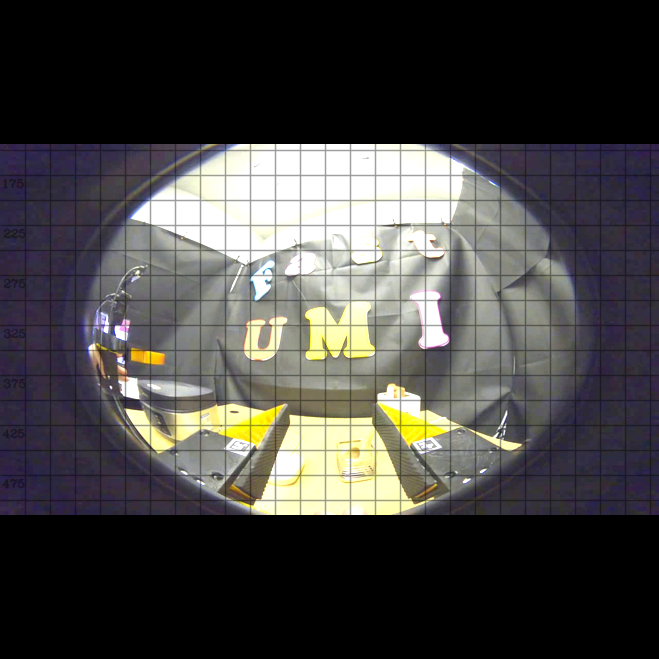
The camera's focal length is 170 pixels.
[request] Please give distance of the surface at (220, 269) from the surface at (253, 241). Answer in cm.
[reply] 140 cm
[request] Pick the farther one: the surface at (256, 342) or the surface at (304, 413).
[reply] The surface at (256, 342)
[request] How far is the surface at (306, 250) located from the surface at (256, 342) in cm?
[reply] 87 cm
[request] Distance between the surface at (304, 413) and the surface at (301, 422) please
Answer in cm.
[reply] 10 cm
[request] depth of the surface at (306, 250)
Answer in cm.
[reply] 112 cm
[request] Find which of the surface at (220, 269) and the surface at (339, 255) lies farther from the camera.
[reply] The surface at (220, 269)
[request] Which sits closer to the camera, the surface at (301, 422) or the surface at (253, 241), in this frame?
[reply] The surface at (301, 422)
